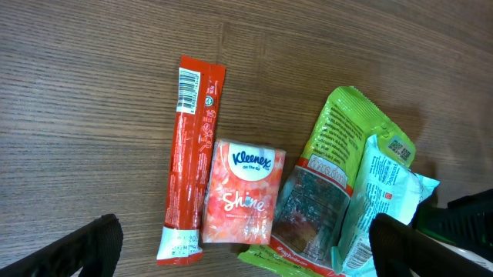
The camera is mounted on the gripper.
How far must the arm move sideways so the gripper is aligned with the green snack bag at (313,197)?
right: 5.6 centimetres

What planar nudge makes the fingers point straight at the red stick pack?
left: 3.4 centimetres, up: 2.9 centimetres

How far ahead of your fingertips is the red stick pack, counting only the way the gripper faces?
about 11.6 centimetres

Determine the axial distance between the fingertips and the green snack bag.
about 9.4 centimetres

